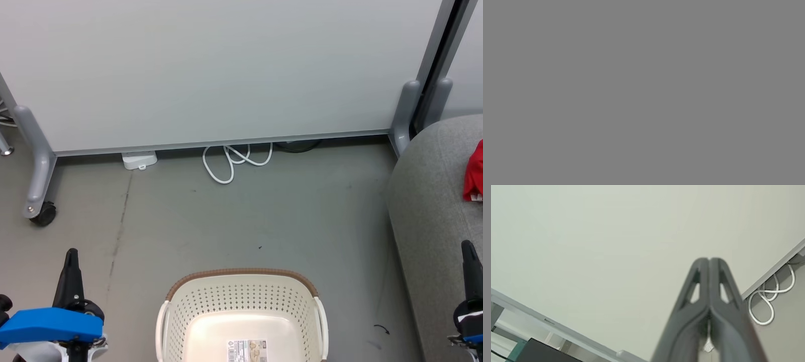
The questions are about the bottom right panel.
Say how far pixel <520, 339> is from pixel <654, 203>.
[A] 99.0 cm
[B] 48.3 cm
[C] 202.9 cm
[C]
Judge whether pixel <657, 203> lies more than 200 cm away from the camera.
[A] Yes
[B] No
[B]
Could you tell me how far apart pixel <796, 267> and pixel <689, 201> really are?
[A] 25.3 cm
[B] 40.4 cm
[B]
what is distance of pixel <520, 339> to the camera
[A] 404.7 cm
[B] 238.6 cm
[B]
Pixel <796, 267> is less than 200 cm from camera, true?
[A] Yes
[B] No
[A]
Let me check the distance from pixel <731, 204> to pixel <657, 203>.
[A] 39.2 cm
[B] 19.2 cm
[B]
